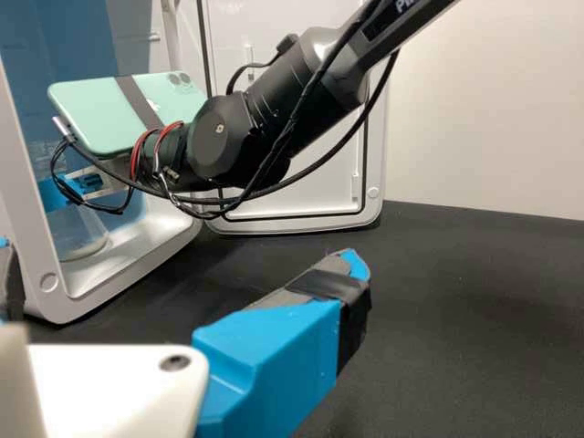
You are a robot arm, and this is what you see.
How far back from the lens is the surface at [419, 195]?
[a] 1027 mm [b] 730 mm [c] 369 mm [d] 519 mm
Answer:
[b] 730 mm
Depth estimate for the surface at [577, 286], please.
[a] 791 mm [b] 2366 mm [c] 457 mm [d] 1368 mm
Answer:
[c] 457 mm
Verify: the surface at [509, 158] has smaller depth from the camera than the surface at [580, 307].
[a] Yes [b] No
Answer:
[b] No
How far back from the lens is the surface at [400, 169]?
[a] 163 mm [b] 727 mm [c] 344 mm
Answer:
[b] 727 mm
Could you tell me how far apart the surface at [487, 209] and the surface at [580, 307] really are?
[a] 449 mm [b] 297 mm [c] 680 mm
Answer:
[b] 297 mm
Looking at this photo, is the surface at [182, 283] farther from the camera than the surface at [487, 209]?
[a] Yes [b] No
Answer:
[b] No
